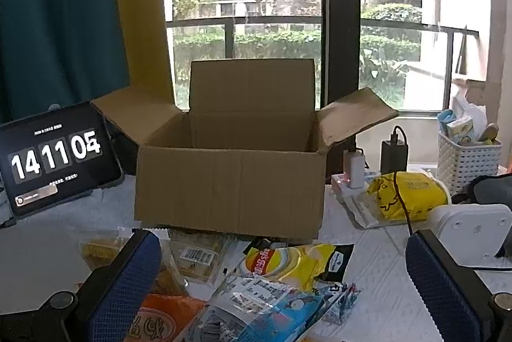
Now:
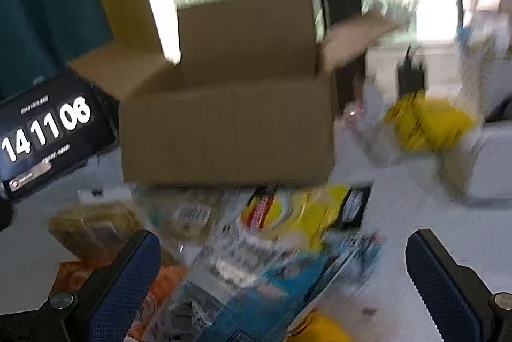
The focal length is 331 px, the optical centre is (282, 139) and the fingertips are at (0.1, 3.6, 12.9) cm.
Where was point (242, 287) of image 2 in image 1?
[260, 313]
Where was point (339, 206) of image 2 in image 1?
[326, 260]
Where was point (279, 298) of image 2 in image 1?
[287, 323]
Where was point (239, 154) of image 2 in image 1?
[243, 209]
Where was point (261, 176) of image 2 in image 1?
[258, 230]
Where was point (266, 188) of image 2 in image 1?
[262, 241]
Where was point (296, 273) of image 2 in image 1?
[300, 305]
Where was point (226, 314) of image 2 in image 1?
[248, 332]
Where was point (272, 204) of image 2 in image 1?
[273, 254]
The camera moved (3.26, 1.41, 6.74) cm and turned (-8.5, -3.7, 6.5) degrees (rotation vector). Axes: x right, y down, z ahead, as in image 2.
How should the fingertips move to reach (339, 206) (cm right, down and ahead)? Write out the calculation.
Same point in image 1: (326, 260)
Lens distortion: too large to triangulate
Depth ~ 30.9 cm
Right of the camera ~ 5.5 cm
Down from the camera ~ 6.4 cm
Offset = (right, down, depth) - fingertips = (5.5, 6.4, 30.9) - (0.1, 3.6, 12.9) = (5.4, 2.8, 18.0) cm
Between the fingers? no
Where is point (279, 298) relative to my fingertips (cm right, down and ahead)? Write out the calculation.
Same point in image 1: (287, 323)
Lens distortion: too large to triangulate
Depth ~ 15.7 cm
Right of the camera ~ -0.2 cm
Down from the camera ~ 8.2 cm
Offset = (right, down, depth) - fingertips = (-0.2, 8.2, 15.7) - (0.1, 3.6, 12.9) = (-0.3, 4.6, 2.8) cm
Between the fingers? no
